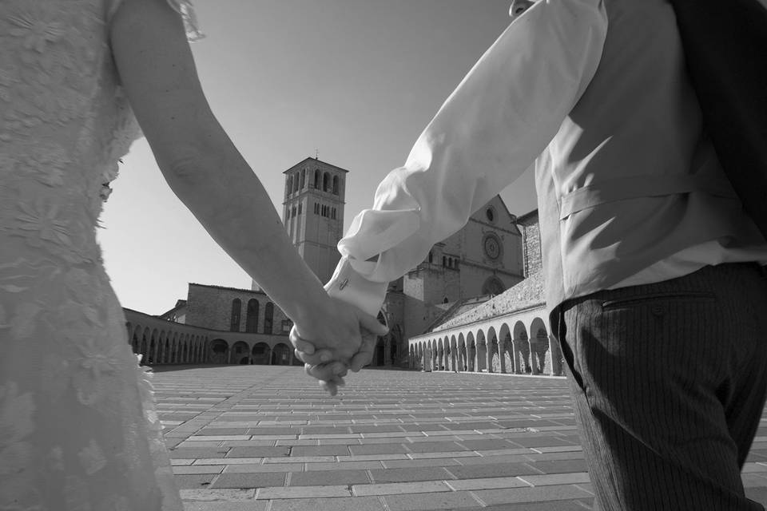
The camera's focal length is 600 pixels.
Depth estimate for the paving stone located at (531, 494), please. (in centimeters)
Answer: 238.0 cm
